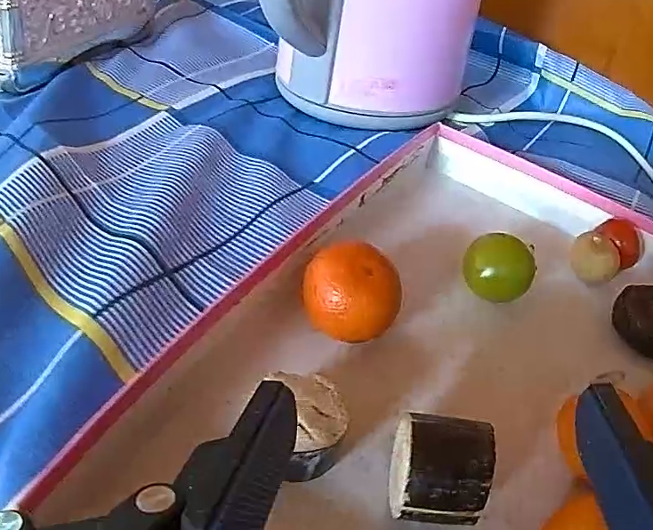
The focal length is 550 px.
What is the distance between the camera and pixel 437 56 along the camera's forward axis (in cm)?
33.9

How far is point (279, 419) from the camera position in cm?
10.6

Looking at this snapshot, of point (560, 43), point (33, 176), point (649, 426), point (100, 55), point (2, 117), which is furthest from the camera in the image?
point (560, 43)

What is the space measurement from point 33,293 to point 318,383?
0.448ft

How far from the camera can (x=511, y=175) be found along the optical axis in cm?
30.5

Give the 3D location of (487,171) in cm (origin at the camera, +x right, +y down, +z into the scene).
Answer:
(9.5, -5.6, 31.1)

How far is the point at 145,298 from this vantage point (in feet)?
0.709

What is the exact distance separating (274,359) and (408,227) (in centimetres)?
11.3

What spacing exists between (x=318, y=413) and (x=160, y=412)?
0.052 meters

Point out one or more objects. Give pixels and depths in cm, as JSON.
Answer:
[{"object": "pink-rimmed tray", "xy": [226, 312], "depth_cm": 18.7}, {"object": "red tomato", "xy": [622, 241], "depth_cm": 26.6}, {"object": "silver tissue box", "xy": [52, 10], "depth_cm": 35.5}, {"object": "green fruit", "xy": [499, 268], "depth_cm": 22.9}, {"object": "dark round fruit", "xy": [650, 321], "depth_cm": 22.4}]

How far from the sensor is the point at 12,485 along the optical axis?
14.8cm

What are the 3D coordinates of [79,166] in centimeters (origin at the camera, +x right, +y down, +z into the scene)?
(-14.4, -5.4, 28.9)

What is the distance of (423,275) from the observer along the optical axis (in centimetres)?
25.3

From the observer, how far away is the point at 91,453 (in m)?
0.141

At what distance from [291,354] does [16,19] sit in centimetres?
33.2

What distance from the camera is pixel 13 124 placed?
32.1 cm

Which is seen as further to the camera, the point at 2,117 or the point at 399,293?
the point at 2,117

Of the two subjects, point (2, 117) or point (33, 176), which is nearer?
point (33, 176)
